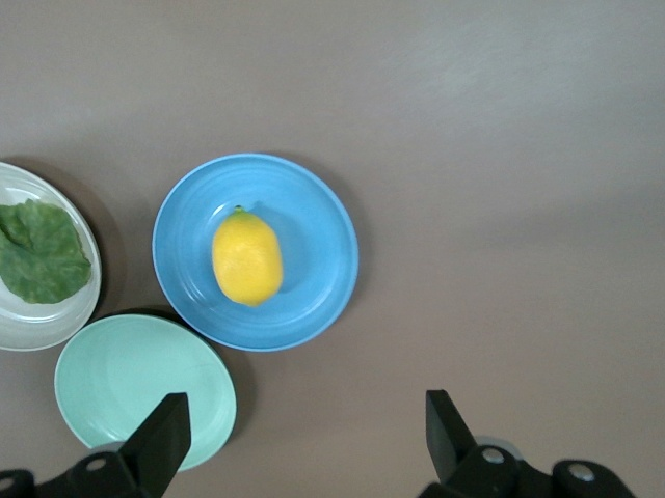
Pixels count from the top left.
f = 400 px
Roughly how far is the blue plate @ x=323, y=208 from the spot at pixel x=500, y=53 in the actual scene, in centimeters? Answer in JSON.
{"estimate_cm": 20.6}
Roughly how far is the mint-green plate @ x=125, y=385 from the yellow lemon @ x=248, y=257 in the actual scene, in centimeters? Answer in JSON.
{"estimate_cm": 23.5}
Roughly how far is the spot at pixel x=323, y=203 from the spot at pixel x=118, y=236 in the actual scene, in centimeters? Answer in JSON.
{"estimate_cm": 21.3}
Roughly how far is the spot at pixel x=125, y=230 from the spot at pixel x=568, y=42 in the actual scene, in centimeters? Answer in JSON.
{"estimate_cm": 44.8}
Roughly how far is the spot at pixel x=340, y=204 from the spot at pixel x=531, y=310 in the actual scene, in centimeters? Answer in JSON.
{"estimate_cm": 22.5}
Which is nearer in depth, the spot at pixel x=340, y=204 or the mint-green plate @ x=125, y=385? Answer in JSON.
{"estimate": "spot at pixel x=340, y=204"}
Depth estimate for the yellow lemon @ x=248, y=257, please. In centimeters, please. Answer in JSON.
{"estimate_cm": 33.9}
depth from camera for the spot at pixel x=118, y=236
In centimeters, please. Answer in JSON.
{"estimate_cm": 40.6}
